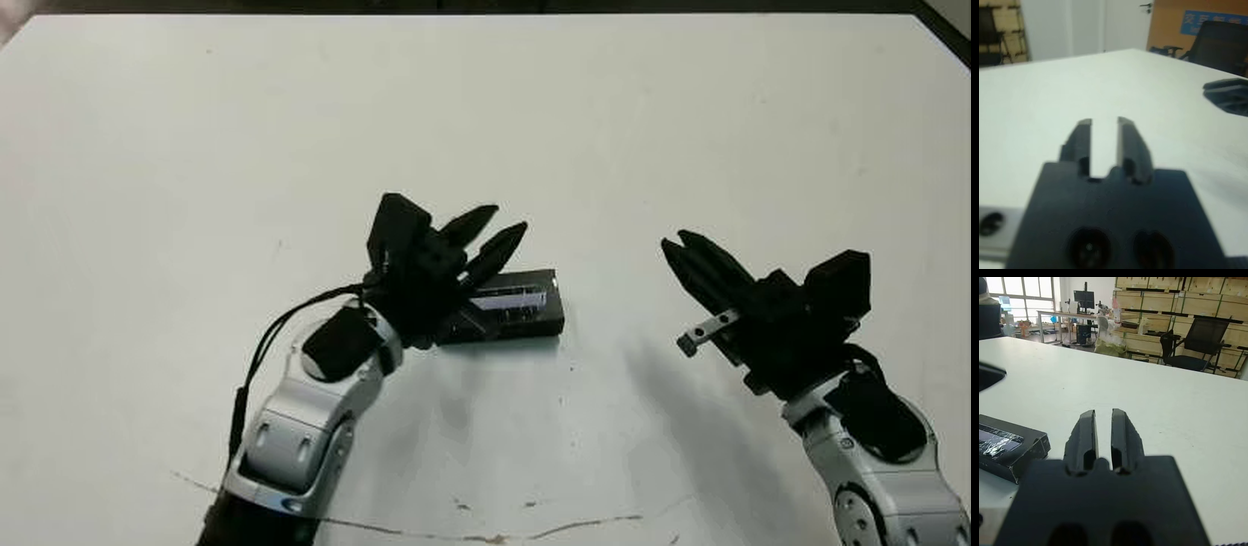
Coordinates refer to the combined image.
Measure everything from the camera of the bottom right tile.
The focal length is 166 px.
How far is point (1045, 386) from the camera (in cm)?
38.7
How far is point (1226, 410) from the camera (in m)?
0.340
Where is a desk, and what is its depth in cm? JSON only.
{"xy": [1105, 383], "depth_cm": 42.9}
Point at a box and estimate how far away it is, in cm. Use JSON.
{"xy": [1005, 458], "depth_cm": 16.7}
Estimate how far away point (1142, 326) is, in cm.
281.6
